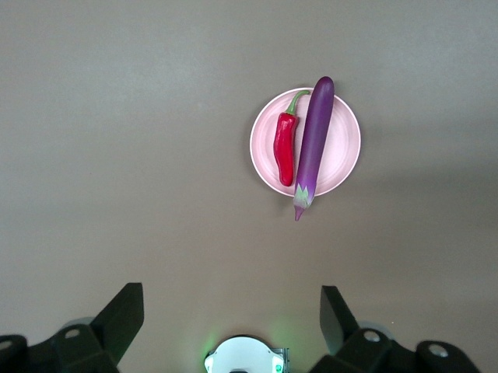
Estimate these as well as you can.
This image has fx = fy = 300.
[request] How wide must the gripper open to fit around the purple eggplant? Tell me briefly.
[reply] The purple eggplant measures 3.9 centimetres across.
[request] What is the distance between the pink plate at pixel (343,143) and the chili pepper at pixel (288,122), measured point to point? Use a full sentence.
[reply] The segment joining the pink plate at pixel (343,143) and the chili pepper at pixel (288,122) has a length of 11.5 centimetres.
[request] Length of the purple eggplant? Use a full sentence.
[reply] The physical length of the purple eggplant comes to roughly 25.8 centimetres.
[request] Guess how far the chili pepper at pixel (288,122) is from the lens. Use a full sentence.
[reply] The camera sees the chili pepper at pixel (288,122) at a depth of 51.8 centimetres.
